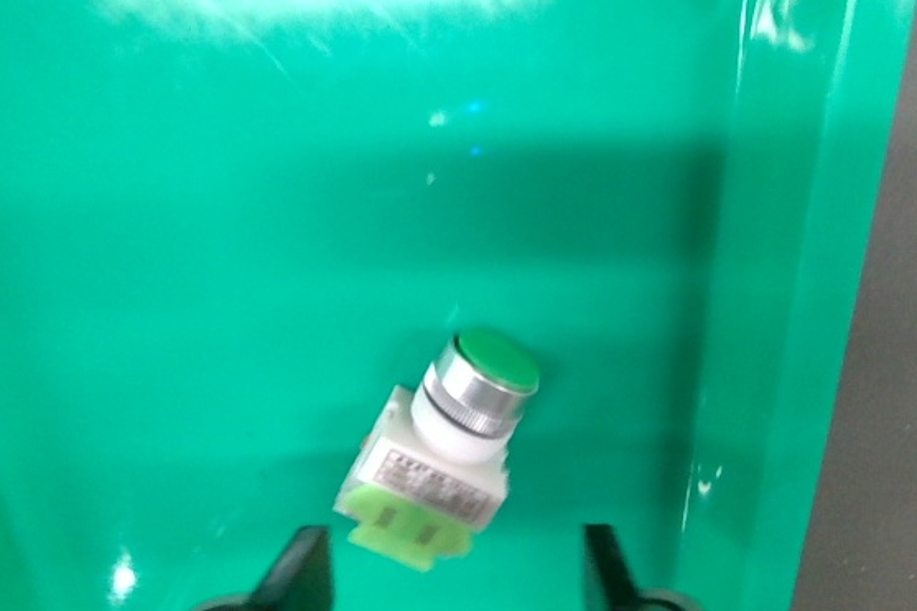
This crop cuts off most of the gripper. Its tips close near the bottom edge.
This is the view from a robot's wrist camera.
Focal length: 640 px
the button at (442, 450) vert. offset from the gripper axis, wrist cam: 3.5 cm up
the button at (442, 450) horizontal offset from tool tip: 0.4 cm to the left
